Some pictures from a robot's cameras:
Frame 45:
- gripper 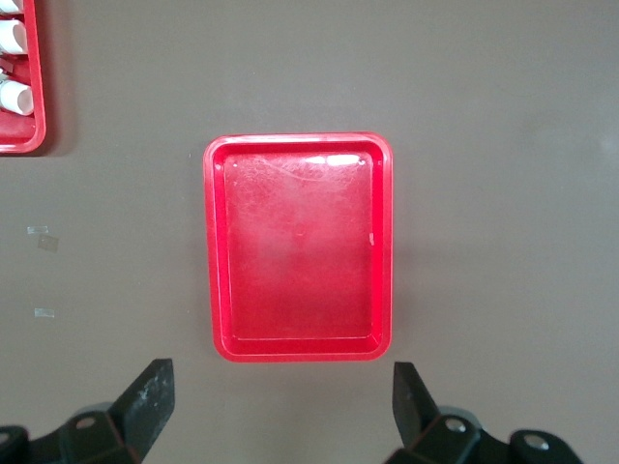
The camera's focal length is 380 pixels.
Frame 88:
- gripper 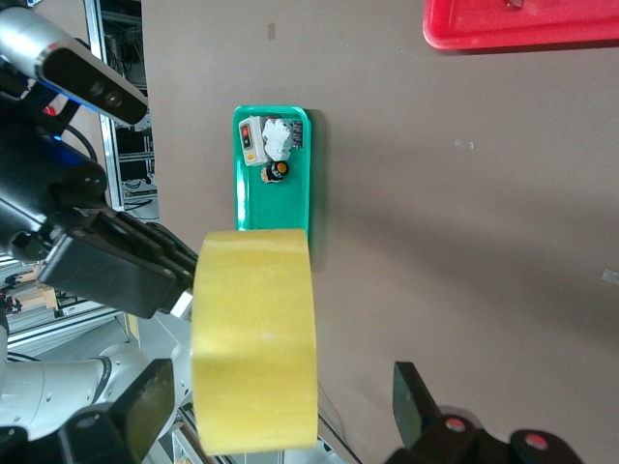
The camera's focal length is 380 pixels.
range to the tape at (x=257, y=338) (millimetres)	152
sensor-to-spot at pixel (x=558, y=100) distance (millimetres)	430
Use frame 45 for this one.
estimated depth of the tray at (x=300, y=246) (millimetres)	567
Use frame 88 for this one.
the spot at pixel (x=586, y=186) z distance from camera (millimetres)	427
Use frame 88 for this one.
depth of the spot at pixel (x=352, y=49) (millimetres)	630
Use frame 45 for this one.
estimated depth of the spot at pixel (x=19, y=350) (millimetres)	596
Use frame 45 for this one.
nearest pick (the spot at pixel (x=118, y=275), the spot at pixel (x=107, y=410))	spot at pixel (x=107, y=410)
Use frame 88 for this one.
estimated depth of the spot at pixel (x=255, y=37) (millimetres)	809
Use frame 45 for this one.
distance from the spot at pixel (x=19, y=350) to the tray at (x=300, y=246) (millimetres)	483
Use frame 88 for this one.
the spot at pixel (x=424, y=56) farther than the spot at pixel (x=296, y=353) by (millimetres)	388
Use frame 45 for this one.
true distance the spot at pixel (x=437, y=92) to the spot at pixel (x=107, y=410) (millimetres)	553
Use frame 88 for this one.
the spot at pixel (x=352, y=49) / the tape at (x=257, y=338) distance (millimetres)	601
